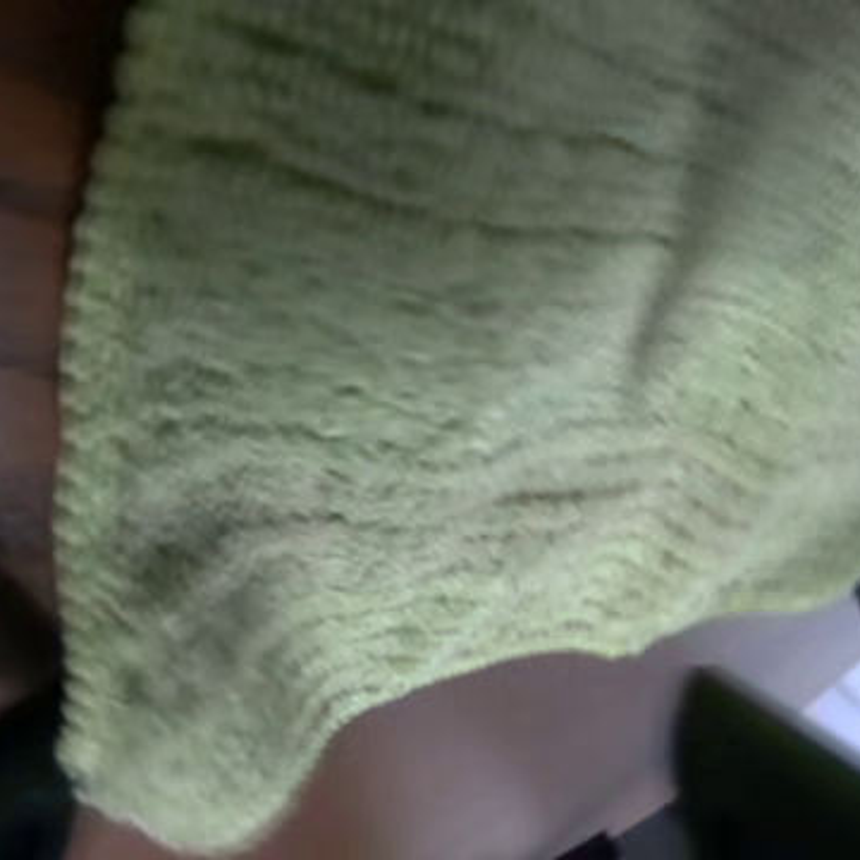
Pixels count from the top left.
the cloth located at (584, 285) in-plane end effector correction (inches; use signs: + is right and down):
1.0, -1.9
the cloth located at (584, 285) depth (inches):
3.6
